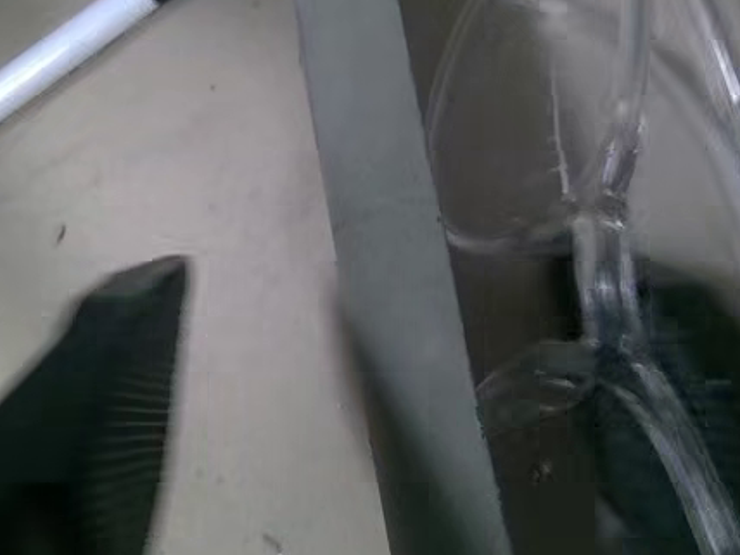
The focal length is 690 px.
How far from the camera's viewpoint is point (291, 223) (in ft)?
0.43

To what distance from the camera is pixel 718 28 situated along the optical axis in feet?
0.34

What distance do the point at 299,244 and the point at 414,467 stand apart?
0.206ft

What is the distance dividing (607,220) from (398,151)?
0.105 ft

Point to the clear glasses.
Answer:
[593,166]

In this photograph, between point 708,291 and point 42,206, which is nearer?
point 708,291

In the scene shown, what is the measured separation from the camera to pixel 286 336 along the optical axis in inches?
5.00

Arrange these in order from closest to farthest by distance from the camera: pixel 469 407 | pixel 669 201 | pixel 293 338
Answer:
pixel 469 407 → pixel 669 201 → pixel 293 338

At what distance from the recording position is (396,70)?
0.08m

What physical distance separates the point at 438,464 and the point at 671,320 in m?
0.03

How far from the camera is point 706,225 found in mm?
96

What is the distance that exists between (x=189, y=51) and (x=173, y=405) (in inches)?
3.41

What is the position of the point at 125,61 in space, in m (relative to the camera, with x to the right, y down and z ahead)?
(-0.055, -0.049, 0.148)

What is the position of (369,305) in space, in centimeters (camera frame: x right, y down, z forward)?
(0.0, 0.3, 8.0)

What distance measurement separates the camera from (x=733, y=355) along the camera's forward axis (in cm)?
7.4

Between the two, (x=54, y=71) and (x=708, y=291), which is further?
(x=54, y=71)

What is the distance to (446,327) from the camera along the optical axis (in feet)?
0.25

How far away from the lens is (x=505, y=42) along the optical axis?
4.32 inches
